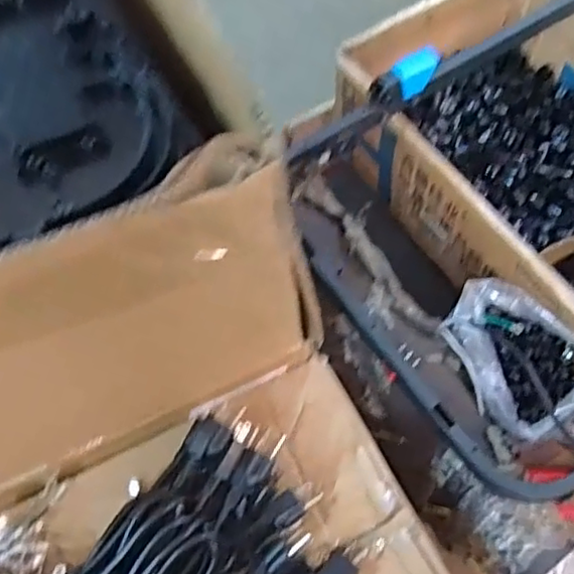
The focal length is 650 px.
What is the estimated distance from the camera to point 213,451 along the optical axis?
532 millimetres

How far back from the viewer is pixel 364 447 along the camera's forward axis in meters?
0.58

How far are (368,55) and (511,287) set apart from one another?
411 millimetres

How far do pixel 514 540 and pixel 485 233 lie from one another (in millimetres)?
369

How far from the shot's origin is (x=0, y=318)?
1.309 feet

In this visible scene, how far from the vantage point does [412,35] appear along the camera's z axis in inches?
38.59

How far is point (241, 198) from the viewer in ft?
1.29

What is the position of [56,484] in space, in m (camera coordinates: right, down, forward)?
(-0.203, 0.179, 0.584)

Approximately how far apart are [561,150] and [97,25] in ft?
2.39

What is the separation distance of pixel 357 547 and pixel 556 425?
10.12 inches

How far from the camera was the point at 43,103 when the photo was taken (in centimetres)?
44.6

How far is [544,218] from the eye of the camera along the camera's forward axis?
3.049 feet

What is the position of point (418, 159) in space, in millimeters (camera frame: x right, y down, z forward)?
(170, -156, 848)

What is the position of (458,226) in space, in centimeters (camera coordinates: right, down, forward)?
(21.9, -7.2, 82.4)

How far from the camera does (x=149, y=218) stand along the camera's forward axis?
381 millimetres

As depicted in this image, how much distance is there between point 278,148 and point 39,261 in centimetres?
14.6

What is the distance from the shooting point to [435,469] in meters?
0.62
